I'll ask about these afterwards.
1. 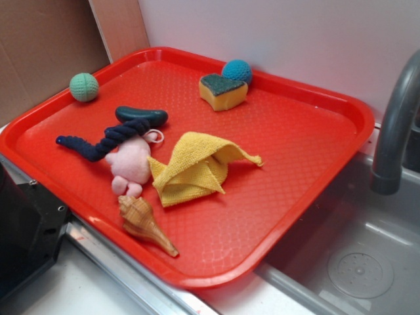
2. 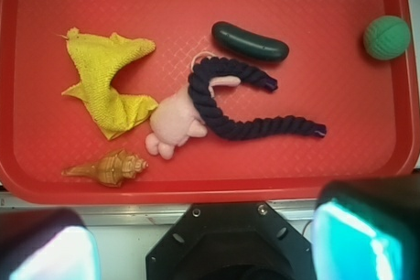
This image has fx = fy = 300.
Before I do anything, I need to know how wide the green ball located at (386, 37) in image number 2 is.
41 mm
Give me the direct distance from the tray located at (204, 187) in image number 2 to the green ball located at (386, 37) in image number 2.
216 mm
